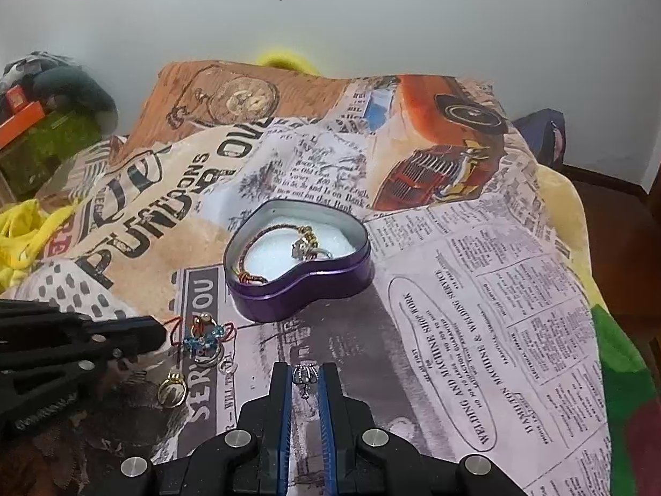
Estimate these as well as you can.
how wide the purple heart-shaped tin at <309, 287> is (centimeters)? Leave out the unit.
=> 10
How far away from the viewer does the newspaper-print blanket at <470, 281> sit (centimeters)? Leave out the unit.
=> 21
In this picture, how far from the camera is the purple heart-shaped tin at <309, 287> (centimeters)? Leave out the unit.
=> 22
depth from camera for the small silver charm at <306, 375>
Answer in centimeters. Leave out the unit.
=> 18
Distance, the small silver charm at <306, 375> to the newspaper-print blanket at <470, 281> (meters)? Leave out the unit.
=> 0.13
